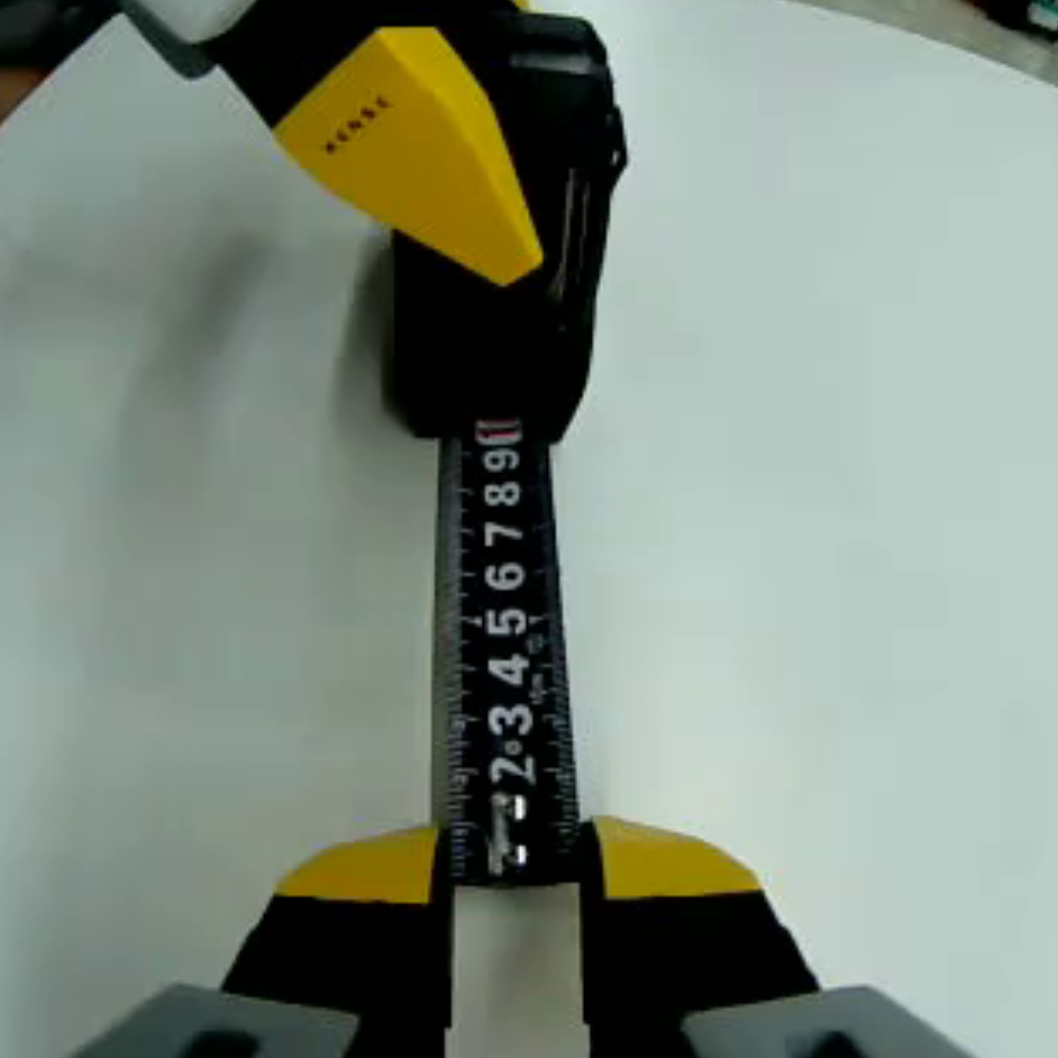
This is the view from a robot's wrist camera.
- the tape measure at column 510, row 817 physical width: 24 mm
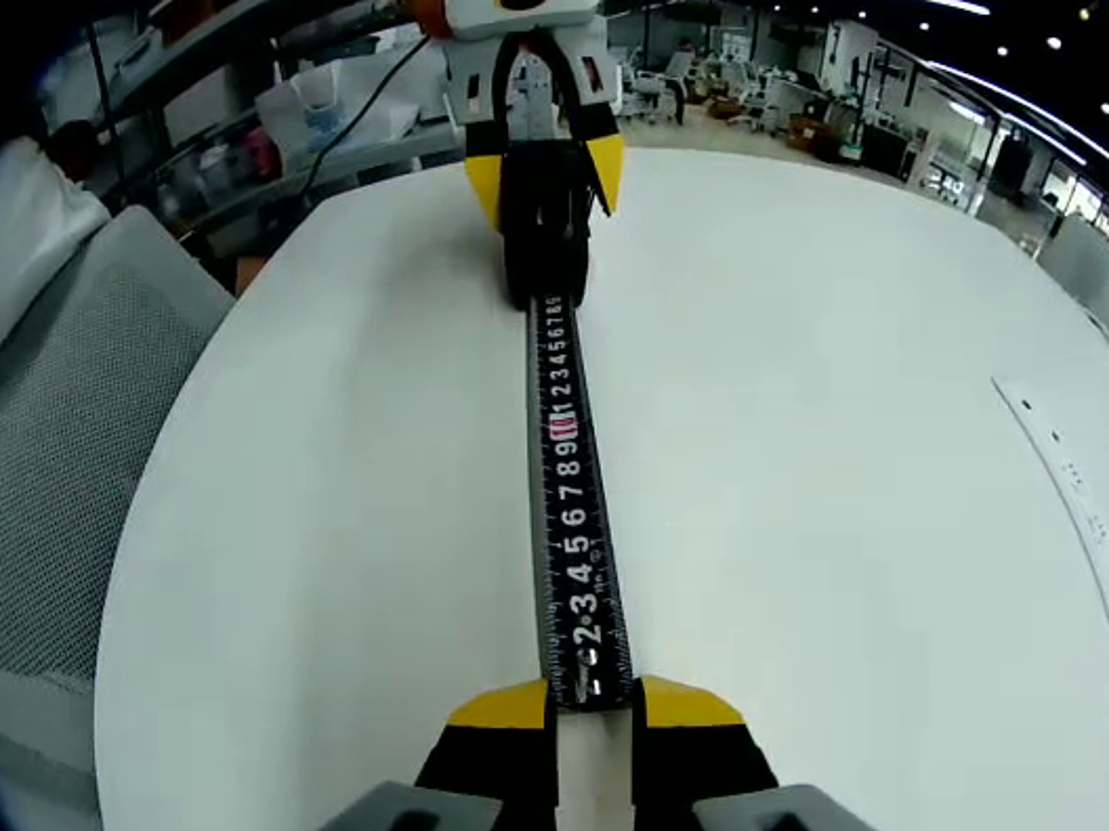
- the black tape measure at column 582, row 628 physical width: 24 mm
